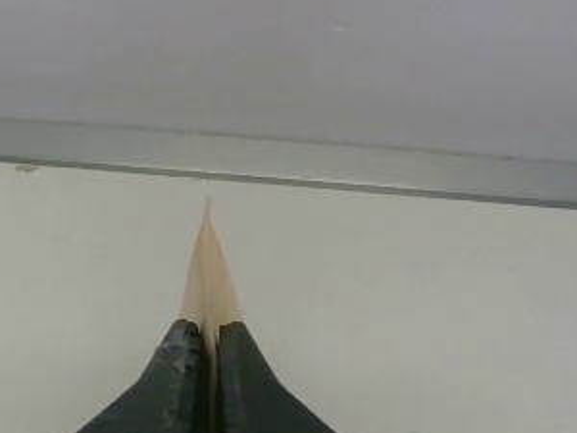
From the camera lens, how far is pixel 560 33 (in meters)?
0.29

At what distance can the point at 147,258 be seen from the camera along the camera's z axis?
0.30 metres

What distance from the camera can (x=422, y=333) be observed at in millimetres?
295

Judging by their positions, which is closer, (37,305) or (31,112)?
(37,305)

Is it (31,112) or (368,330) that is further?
(31,112)

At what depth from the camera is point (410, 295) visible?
0.994 feet

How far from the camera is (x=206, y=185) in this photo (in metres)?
0.32

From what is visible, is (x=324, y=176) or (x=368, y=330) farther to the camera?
(x=324, y=176)

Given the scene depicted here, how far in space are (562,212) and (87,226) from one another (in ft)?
0.66

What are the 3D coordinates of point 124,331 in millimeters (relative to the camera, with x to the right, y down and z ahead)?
(-64, 45, 283)

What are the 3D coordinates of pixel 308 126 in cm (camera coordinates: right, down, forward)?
(0.8, -4.0, 34.0)

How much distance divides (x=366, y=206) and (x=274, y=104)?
0.06m

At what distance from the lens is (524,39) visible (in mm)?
295

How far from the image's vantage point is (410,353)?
0.29m

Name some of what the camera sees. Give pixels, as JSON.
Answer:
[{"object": "tan flat tube", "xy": [208, 281]}]

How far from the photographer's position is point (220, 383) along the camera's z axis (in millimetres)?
112

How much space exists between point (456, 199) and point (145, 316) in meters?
0.15

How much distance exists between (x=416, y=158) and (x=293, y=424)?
0.870 feet
